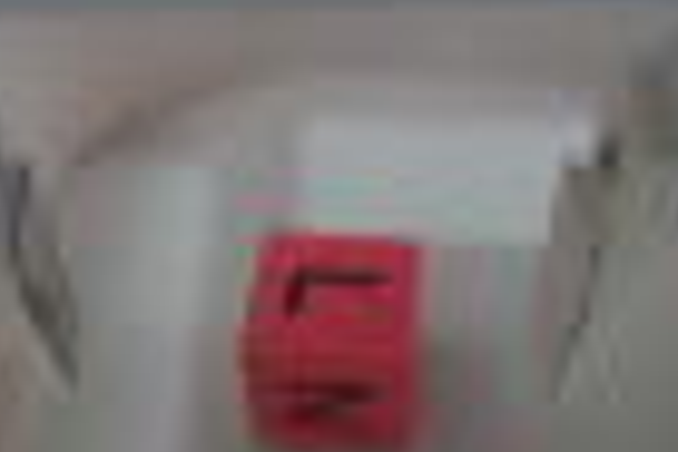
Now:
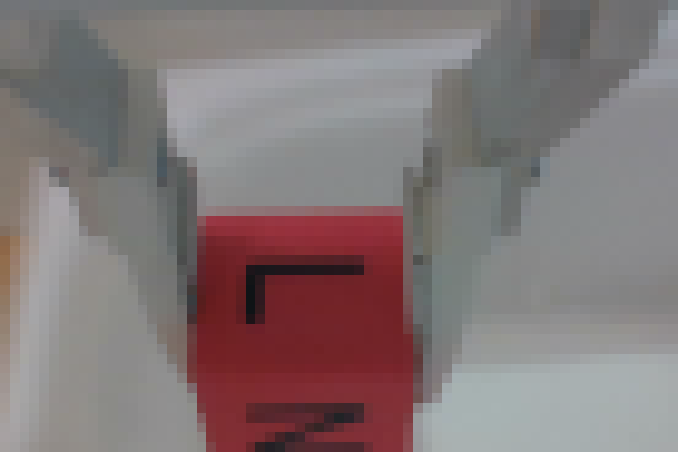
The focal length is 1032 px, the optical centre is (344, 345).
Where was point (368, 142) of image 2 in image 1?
out of view
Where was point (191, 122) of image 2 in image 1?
out of view
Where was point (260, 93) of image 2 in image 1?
out of view
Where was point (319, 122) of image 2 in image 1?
out of view
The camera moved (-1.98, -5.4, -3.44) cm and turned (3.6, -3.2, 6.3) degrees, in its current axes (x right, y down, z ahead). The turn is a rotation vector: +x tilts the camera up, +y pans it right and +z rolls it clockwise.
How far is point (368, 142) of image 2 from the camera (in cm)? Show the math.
Match in image 1: out of view, so can't triangulate
Depth ≈ 30.7 cm
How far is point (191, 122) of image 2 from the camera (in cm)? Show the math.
Match in image 1: out of view, so can't triangulate
Depth ≈ 30.2 cm
